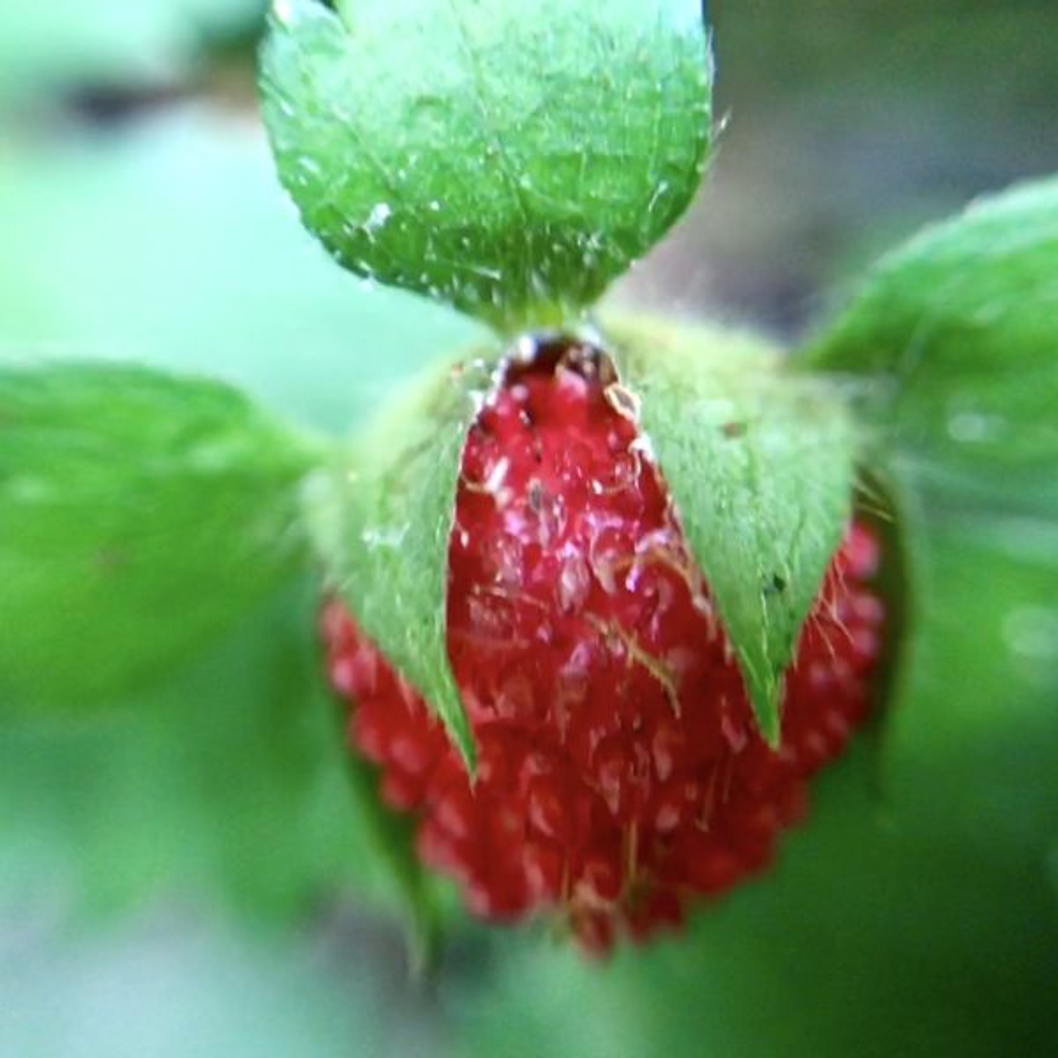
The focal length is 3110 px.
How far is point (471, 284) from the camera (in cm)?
6.6
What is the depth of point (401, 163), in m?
0.063
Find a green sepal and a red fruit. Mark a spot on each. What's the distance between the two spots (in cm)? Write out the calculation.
Green sepal: pixel (745, 482), depth ≈ 6.2 cm
Red fruit: pixel (598, 681), depth ≈ 6.4 cm
Offset in the image plane ≈ 0.5 cm
Depth offset = 6.4 − 6.2 = 0.2 cm
Distance = √(offset in the image plane² + depth offset²) = √(0.5² + 0.2²) = 0.5 cm
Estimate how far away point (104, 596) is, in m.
0.076
